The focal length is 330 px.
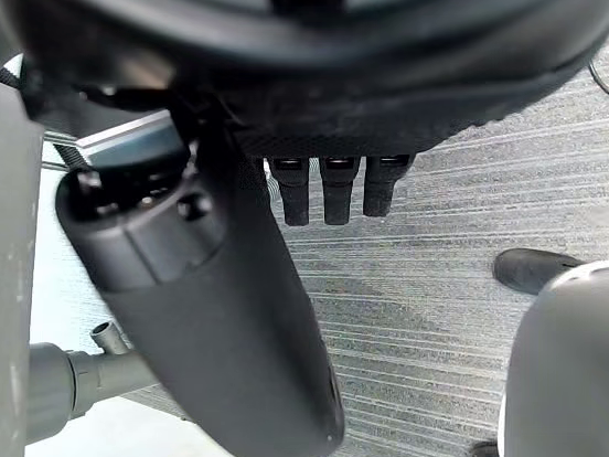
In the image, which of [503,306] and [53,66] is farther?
[503,306]

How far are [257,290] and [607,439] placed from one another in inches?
6.58

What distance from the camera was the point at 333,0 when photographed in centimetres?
4.0

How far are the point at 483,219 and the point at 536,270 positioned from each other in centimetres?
11.4

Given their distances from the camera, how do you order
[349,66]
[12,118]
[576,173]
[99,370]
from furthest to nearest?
[576,173], [99,370], [12,118], [349,66]

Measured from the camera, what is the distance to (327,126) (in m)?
0.064

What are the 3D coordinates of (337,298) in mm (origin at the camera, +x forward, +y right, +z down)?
(678, 68, 147)

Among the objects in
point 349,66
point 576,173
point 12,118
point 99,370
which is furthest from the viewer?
point 576,173

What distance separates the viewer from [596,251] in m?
0.464

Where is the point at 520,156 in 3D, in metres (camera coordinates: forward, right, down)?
(0.527, 0.344, -0.114)

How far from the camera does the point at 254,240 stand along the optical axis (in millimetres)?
54

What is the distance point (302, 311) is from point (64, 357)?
33.9 cm

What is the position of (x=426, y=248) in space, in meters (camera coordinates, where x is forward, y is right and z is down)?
(0.592, 0.221, 0.038)

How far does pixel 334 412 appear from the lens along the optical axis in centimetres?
7.8

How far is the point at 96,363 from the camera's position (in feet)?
1.077

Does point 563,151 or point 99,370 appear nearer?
point 99,370

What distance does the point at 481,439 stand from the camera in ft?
1.692

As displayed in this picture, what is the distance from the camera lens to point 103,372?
1.067ft

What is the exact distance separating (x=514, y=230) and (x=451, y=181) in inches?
5.06

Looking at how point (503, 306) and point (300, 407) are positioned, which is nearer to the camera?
point (300, 407)

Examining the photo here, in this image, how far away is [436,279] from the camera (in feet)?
1.895

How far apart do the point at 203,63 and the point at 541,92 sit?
0.178 feet

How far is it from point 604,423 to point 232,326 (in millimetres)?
168
